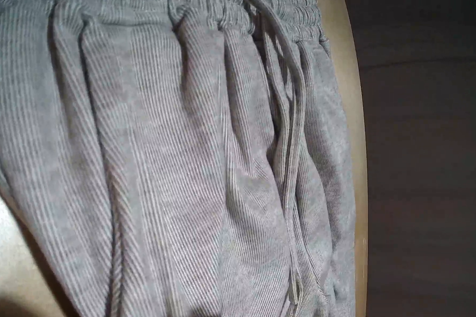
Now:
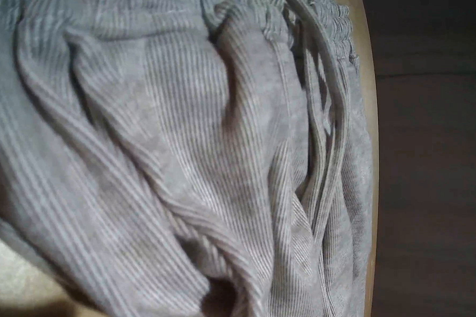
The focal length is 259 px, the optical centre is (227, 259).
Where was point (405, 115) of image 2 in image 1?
[399, 102]
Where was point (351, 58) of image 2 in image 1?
[321, 41]
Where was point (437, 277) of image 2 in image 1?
[436, 262]
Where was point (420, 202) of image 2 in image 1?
[416, 188]
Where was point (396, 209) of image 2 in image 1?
[393, 195]
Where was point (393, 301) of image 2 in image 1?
[394, 287]
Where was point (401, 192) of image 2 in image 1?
[397, 178]
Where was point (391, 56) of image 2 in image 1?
[382, 45]
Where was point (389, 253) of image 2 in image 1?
[388, 240]
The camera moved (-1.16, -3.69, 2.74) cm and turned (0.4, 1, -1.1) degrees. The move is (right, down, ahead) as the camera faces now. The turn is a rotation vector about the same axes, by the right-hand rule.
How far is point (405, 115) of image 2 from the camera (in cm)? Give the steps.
Same point in image 1: (399, 102)
Lens distortion: too large to triangulate
Estimated depth ≈ 73.4 cm
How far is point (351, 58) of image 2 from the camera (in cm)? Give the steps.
Same point in image 1: (321, 41)
Lens distortion: too large to triangulate
Estimated depth ≈ 19.0 cm
